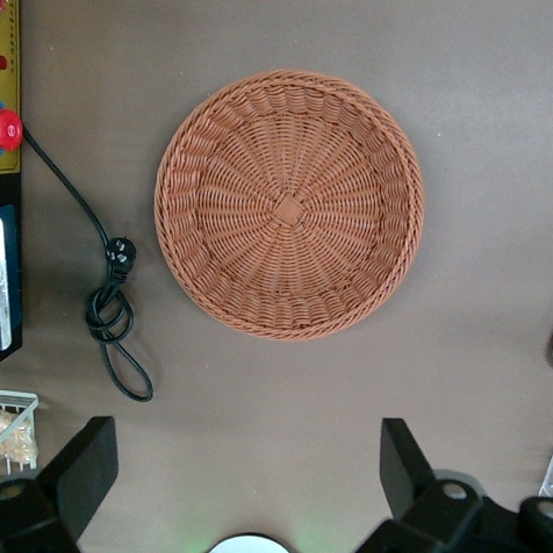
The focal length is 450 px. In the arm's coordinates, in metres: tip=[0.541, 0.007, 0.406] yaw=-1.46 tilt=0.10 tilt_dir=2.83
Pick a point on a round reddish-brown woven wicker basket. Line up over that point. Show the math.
Round reddish-brown woven wicker basket: at (288, 209)
Spot straight below the gripper: (286, 241)
Gap right in the picture ≈ 0.003 m
Gap up in the picture ≈ 0.039 m
Picture right, in the arm's axes = (cos(yaw), sin(yaw)) = (cos(-1.46), sin(-1.46)) = (0.111, -0.994)
Picture up, in the arm's axes = (-sin(yaw), cos(yaw)) = (0.994, 0.111)
Move = gap right × picture right + gap up × picture up = 0.003 × (0.111, -0.994) + 0.039 × (0.994, 0.111) = (0.039, 0.001) m
Goal = tip + move = (0.541, 0.007) + (0.039, 0.001) = (0.580, 0.008) m
Distance to move = √(0.039² + 0.001²) = 0.039 m
Lined up before moving (within 0.02 m)? 0.039 ≥ 0.02, so no
